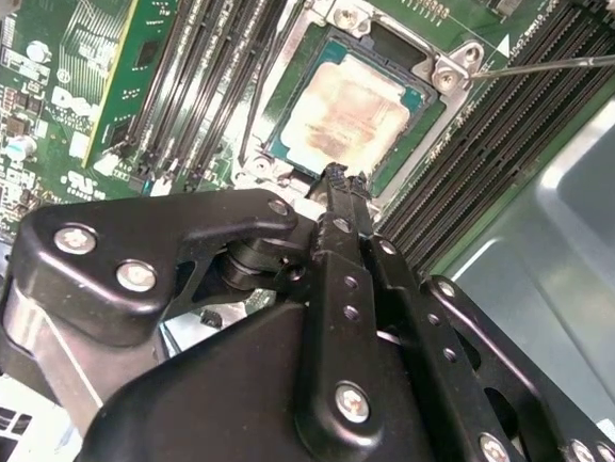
From the camera, how far is the point at 466,67 in inches? Just the number.
7
Of the point at 580,324 and the point at 18,166, which has the smaller depth?
point at 580,324
Of the two, the cpu at 348,112 and the point at 607,416, which is closest to the camera?
point at 607,416
What's the distance to the point at 420,98 from the camera position in inches? Just the number.
7
how far between the point at 607,416 and the cpu at 348,112
[inches] Just the number.
5
How far back from the lens is the point at 206,349 in inches? Just the number.
3
distance from camera to the point at 175,188 in inches? Just the number.
7
